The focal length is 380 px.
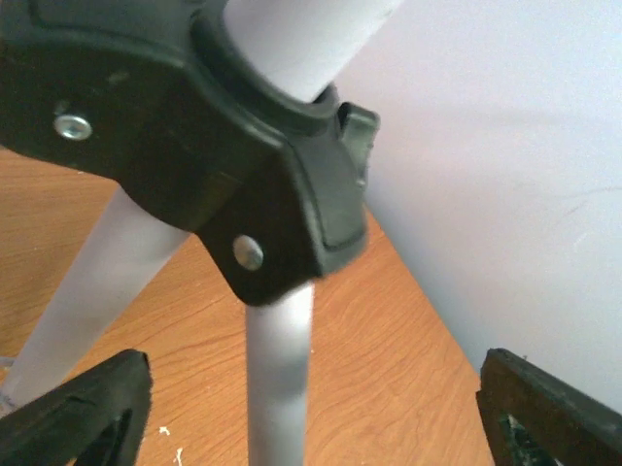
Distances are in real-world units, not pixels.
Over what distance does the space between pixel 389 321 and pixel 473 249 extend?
192 millimetres

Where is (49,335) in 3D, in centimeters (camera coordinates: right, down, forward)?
(-8.9, 3.5, 12.9)

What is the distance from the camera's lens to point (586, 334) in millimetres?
501

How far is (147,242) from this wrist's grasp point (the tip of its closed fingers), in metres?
0.05

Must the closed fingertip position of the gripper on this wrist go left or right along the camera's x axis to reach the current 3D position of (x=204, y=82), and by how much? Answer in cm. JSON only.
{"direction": "left", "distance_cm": 1.8}

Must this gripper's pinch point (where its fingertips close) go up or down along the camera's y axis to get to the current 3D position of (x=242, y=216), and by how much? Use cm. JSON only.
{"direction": "up", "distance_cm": 3.8}

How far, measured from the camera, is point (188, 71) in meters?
0.06

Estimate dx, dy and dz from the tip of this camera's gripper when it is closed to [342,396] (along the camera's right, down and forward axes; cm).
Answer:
(3.2, 11.9, 26.5)

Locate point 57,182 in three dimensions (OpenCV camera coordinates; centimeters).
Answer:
(-19.0, -4.0, 28.7)

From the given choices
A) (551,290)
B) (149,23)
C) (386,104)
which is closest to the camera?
(149,23)

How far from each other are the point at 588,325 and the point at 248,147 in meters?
0.59

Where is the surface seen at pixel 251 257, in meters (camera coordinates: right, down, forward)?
(-0.012, 0.005, 0.078)

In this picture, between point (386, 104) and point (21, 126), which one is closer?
point (21, 126)

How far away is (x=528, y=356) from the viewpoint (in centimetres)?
54.6

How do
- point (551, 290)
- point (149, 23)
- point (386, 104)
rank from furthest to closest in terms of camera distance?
point (386, 104)
point (551, 290)
point (149, 23)

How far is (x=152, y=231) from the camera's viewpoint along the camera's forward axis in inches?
3.65

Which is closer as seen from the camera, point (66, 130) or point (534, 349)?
point (66, 130)

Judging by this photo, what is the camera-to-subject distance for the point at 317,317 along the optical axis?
395mm

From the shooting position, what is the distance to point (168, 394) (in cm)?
25.8

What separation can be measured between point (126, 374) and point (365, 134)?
0.07m

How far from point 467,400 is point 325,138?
1.737 feet

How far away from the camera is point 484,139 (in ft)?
1.74

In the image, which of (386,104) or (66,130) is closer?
(66,130)

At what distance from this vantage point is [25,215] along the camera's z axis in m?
0.26

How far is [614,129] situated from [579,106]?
4.8 cm

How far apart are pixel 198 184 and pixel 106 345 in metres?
0.22

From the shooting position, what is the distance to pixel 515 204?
52.3cm
